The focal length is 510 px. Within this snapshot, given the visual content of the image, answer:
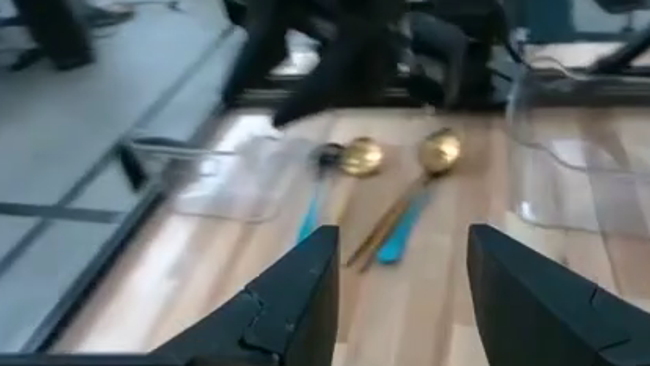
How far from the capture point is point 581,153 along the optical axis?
57.1cm

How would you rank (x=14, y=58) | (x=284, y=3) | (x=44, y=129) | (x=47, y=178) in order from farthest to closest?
(x=14, y=58), (x=44, y=129), (x=47, y=178), (x=284, y=3)

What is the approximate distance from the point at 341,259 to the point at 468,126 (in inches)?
10.46

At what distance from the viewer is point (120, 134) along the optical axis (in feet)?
8.626

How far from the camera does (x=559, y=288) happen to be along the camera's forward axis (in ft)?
0.241

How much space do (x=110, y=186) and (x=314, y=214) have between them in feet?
6.357

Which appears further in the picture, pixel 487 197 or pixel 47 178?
pixel 47 178

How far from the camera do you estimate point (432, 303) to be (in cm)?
45.8

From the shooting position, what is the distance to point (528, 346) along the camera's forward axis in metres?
0.076

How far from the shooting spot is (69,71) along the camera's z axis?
3419 mm

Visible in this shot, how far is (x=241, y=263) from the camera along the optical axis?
1.794 feet

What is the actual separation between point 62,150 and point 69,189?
0.404 meters

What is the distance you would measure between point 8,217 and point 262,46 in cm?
232.8

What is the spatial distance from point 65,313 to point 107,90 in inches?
111.30

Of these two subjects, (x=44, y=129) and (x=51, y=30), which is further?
(x=51, y=30)

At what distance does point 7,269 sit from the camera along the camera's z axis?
1977mm

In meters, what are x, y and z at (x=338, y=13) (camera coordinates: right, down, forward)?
(0.009, -0.107, 0.317)

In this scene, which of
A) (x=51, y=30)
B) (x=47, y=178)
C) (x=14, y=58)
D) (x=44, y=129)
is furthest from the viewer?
(x=14, y=58)

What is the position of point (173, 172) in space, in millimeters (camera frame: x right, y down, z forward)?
(-186, -14, 644)

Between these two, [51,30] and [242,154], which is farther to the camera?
[51,30]

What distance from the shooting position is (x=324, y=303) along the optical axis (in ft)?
0.269

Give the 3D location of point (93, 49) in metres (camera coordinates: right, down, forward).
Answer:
(-1.603, -0.930, 3.607)

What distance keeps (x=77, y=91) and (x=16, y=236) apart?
1.296m
